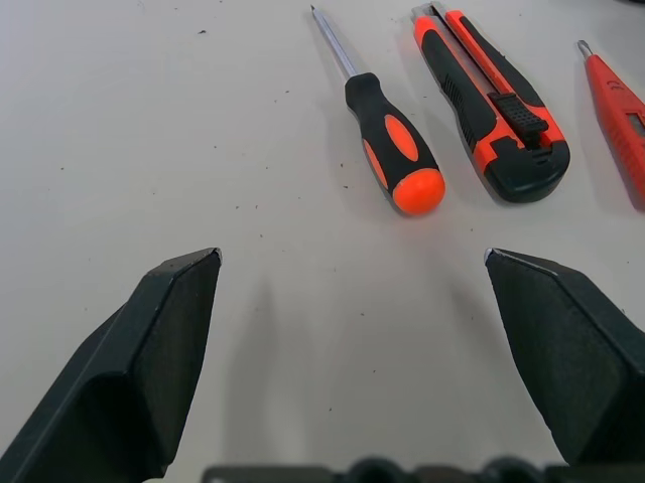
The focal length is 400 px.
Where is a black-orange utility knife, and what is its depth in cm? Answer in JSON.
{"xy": [516, 141], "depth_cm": 16.8}
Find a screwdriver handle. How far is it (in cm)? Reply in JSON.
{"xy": [406, 170], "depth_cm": 15.6}
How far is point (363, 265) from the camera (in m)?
0.16
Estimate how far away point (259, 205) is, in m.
0.18
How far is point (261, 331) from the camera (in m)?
0.15
